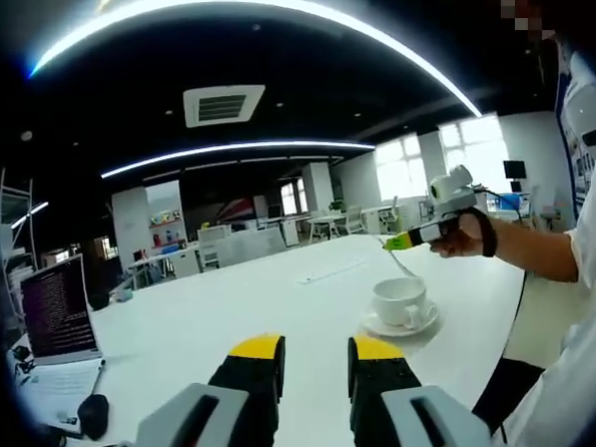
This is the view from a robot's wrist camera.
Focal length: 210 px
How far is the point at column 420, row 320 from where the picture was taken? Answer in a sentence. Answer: Its depth is about 26.1 cm.
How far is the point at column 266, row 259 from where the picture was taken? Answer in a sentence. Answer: Its depth is about 115.5 cm.
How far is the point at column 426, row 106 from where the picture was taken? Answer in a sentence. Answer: Its depth is about 303.0 cm.
